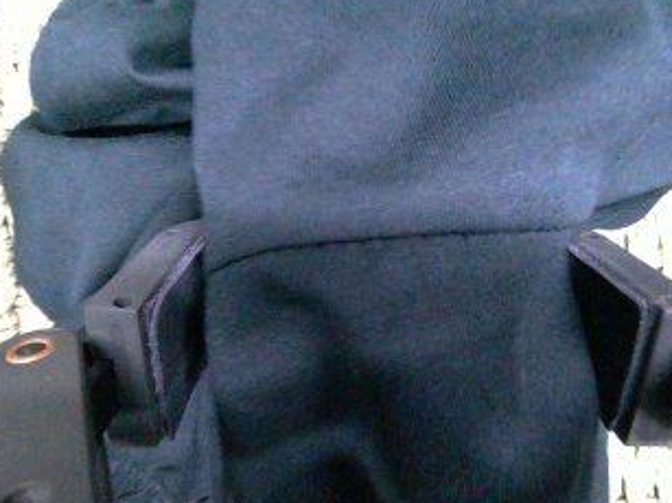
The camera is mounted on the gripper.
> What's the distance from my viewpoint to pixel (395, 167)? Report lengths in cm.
About 7.6 cm.
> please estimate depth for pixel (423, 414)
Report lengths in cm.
About 7.9 cm.
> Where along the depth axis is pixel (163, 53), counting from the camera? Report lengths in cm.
About 8.1 cm.
